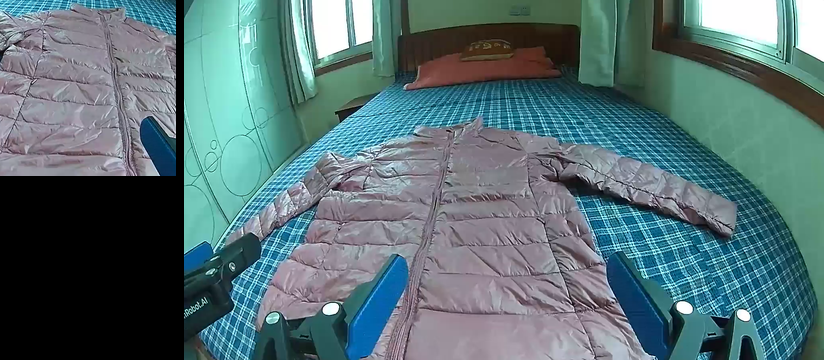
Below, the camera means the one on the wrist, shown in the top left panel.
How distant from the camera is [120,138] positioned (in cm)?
32.8

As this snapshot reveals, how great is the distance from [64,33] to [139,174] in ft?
1.38

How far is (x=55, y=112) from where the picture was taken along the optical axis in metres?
0.35

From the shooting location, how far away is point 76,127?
33.3 cm

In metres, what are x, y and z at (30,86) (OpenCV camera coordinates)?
(-0.115, -0.001, 0.385)

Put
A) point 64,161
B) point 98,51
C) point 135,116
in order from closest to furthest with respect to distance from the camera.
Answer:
point 64,161
point 135,116
point 98,51

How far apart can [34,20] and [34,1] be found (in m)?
0.30

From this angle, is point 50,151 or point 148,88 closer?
point 50,151

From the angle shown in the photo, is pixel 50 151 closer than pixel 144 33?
Yes

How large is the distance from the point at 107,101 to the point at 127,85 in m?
0.08

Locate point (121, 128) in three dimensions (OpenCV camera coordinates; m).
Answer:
(0.062, 0.074, 0.347)

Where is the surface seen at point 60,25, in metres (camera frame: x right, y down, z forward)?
(-0.082, -0.190, 0.575)

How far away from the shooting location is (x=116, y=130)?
0.34 m

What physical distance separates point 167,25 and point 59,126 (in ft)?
2.28

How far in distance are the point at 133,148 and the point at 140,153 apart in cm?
1.6

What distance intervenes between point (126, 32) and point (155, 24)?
0.797ft

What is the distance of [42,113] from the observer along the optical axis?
0.34 meters

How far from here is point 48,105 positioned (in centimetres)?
35.9

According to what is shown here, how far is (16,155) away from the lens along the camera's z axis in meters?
0.28

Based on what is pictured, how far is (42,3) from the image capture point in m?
0.80

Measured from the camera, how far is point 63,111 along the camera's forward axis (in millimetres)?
353

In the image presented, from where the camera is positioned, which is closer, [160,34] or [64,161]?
[64,161]

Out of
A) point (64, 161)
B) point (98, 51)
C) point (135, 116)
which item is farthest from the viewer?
point (98, 51)
